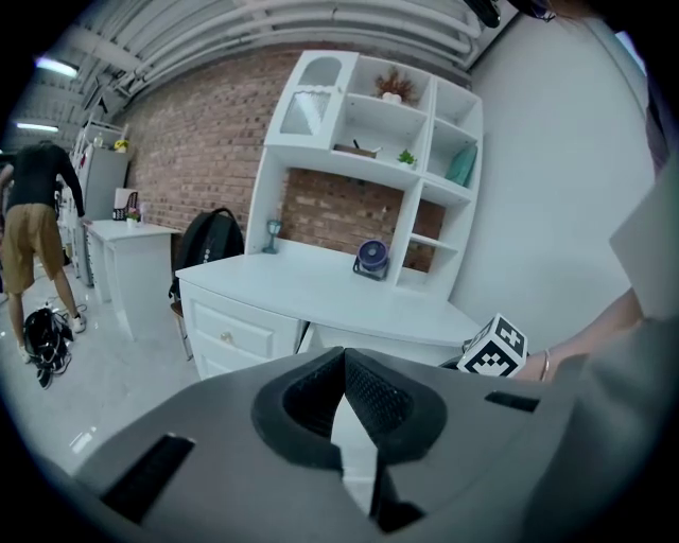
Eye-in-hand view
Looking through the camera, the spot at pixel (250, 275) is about 48 cm away.
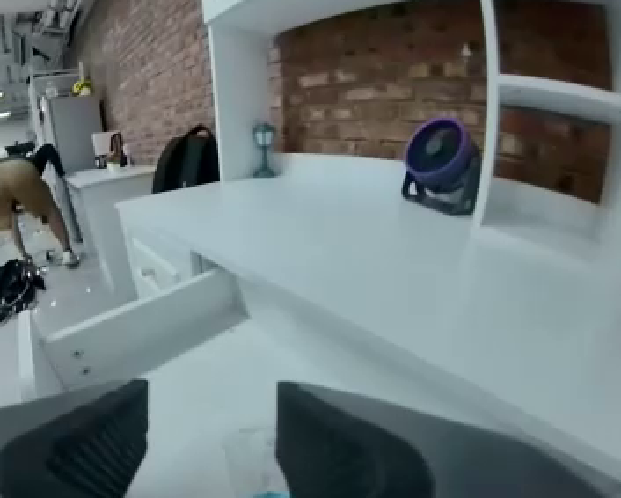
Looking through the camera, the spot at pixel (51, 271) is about 144 cm away.
